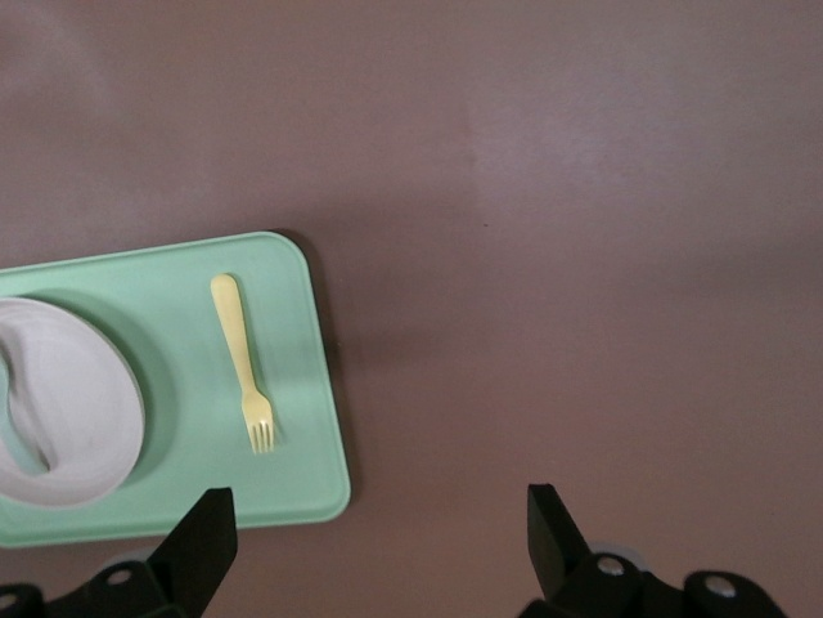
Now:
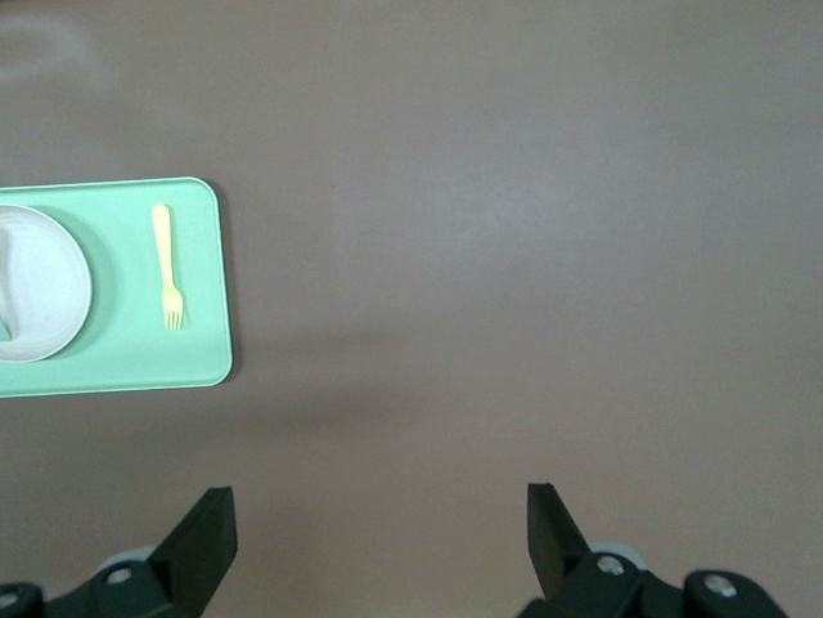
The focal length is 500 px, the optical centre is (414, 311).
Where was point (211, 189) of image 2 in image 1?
[294, 246]
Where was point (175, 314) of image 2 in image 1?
[263, 427]
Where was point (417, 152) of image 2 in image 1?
[623, 157]
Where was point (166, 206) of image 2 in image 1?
[231, 276]
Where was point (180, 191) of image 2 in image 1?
[249, 252]
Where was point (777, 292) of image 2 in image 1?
out of view
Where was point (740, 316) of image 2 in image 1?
out of view
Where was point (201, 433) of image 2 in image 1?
[315, 572]
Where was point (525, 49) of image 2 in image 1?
out of view
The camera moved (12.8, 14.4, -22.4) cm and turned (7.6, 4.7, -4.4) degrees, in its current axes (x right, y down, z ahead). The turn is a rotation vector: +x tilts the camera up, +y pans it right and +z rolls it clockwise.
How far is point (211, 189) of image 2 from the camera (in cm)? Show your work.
Same point in image 1: (294, 246)
Lens distortion: small
Corrected for the turn = (294, 246) rotated by (-7.6, -4.7, 4.4) degrees = (254, 301)
Shift in y = 301 − 189 = 112 px
Pixels from centre = 301 − 311 = -10 px
Depth = (focal length × move down − pixels from centre × move ahead) / shift = (500 × 14.4 − (-10) × (-22.4)) / 112 = (7200 − 224) / 112 = 6976 / 112 = 62.3 cm
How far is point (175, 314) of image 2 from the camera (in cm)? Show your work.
Same point in image 1: (263, 427)
Lens distortion: small
Corrected for the turn = (263, 427) rotated by (-7.6, -4.7, 4.4) degrees = (198, 490)
Shift in y = 490 − 314 = 176 px
Pixels from centre = 490 − 311 = 179 px
Depth = (focal length × move down − pixels from centre × move ahead) / shift = (500 × 14.4 − 179 × (-22.4)) / 176 = (7200 − (-4009.6)) / 176 = 11209.6 / 176 = 63.7 cm
